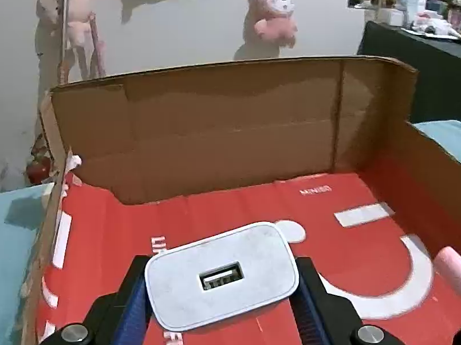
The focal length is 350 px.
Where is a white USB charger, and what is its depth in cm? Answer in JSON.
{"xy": [221, 277], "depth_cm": 10.1}
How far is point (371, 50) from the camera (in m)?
1.310
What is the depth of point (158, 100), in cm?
30.8
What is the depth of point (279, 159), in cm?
37.0
